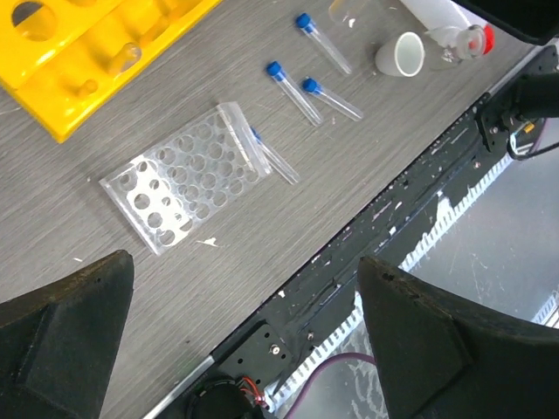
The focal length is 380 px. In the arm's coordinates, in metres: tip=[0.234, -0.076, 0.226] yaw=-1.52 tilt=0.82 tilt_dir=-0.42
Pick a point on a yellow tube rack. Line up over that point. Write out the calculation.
Yellow tube rack: at (25, 60)
Going straight down, the gripper lands at: (144, 198)
Gap right in the image ≈ -0.076 m
Gap up in the image ≈ 0.091 m
Image right, in the arm's axes = (cos(yaw), sin(yaw)) = (cos(-1.52), sin(-1.52)) = (0.051, -0.999)
Image up, in the arm's axes = (-sin(yaw), cos(yaw)) = (0.999, 0.051)
Move = gap right × image right + gap up × image up = -0.076 × (0.051, -0.999) + 0.091 × (0.999, 0.051) = (0.087, 0.081) m
Target = tip + move = (0.234, -0.076) + (0.087, 0.081) = (0.321, 0.005) m
Length of the move = √(0.087² + 0.081²) = 0.119 m
Lined up before moving (within 0.02 m)? 0.119 ≥ 0.02, so no
